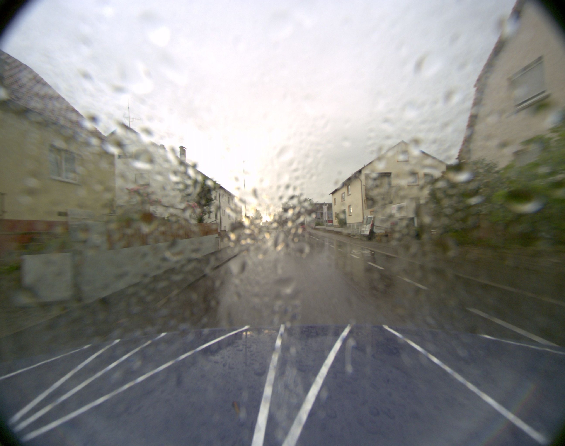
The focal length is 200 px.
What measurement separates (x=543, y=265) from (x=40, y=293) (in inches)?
434

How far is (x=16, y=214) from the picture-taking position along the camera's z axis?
6475 millimetres

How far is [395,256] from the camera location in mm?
8708

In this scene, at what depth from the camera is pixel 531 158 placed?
6.93 meters

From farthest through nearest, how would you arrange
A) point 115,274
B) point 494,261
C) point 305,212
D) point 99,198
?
point 305,212
point 99,198
point 494,261
point 115,274

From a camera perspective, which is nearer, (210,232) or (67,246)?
(67,246)

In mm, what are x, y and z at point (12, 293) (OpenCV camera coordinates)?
(-5272, 1323, 3854)

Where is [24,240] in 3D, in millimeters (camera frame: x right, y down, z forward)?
(-7497, 442, 5750)

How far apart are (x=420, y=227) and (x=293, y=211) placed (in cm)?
4815

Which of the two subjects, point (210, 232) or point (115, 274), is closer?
point (115, 274)

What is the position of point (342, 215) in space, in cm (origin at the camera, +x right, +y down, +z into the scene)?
(884, -139, 2978)

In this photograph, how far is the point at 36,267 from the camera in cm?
382

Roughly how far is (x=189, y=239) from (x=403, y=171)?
2335 cm

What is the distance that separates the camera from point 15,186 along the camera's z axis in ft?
21.2

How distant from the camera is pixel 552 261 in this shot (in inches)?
183

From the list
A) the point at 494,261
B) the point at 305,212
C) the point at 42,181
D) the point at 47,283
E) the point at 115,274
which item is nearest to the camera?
the point at 47,283

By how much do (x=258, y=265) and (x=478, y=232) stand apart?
833 centimetres

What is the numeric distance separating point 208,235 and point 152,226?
162 inches

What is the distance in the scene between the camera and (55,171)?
792 cm

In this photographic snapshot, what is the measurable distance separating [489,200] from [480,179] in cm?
84

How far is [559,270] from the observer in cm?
452

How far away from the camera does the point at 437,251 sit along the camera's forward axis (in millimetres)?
8140
